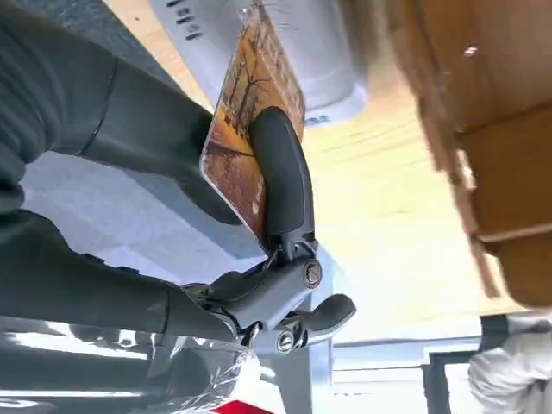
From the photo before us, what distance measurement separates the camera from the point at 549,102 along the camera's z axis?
0.153 meters

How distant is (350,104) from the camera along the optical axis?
20.4cm

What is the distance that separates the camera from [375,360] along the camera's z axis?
12.059 feet

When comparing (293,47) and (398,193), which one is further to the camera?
(398,193)

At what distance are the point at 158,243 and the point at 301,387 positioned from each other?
3.930 feet

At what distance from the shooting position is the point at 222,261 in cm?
220.5

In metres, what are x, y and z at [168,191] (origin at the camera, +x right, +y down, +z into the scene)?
(-0.468, -0.069, 1.644)

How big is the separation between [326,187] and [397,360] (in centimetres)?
379.0

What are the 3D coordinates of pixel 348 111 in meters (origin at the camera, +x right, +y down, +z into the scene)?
(0.040, -0.053, 0.208)

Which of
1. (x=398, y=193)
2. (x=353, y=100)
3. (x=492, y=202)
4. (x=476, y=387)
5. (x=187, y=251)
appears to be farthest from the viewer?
(x=187, y=251)

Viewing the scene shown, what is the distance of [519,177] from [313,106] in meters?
0.106

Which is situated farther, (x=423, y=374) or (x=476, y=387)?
(x=423, y=374)

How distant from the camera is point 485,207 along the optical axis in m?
0.141

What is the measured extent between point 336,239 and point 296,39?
0.788 feet

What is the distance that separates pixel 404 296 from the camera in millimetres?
491

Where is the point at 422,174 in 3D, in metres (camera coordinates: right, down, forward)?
(0.114, -0.025, 0.287)

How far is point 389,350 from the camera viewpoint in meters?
3.662

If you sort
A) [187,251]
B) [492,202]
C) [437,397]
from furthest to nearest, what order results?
[437,397], [187,251], [492,202]

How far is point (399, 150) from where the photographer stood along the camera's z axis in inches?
10.47

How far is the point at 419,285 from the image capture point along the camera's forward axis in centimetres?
46.2

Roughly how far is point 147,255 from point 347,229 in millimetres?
1979

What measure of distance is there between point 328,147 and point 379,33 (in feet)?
0.308

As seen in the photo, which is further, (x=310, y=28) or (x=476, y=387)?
(x=476, y=387)
